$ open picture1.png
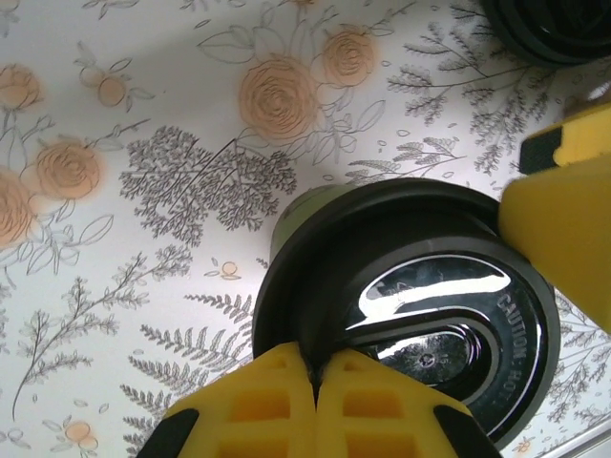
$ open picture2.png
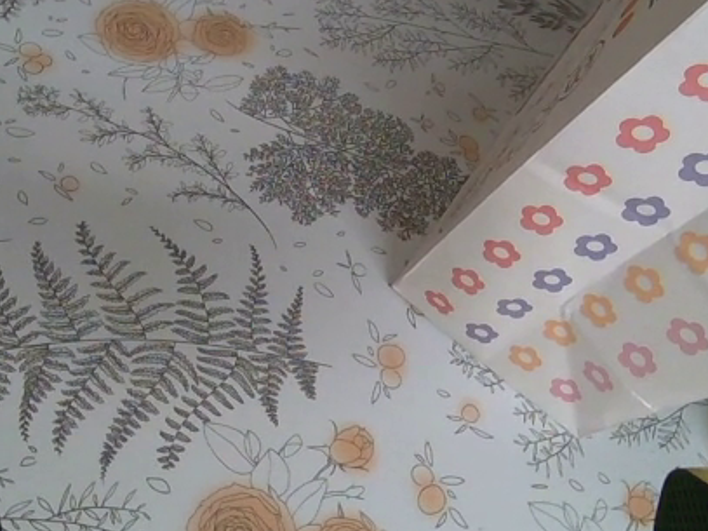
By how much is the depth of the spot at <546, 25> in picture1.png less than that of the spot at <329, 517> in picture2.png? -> 90 millimeters
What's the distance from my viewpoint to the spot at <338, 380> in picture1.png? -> about 73 millimeters
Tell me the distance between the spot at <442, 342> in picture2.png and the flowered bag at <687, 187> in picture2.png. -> about 132 millimeters
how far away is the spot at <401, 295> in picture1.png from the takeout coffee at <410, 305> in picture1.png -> about 4 millimeters
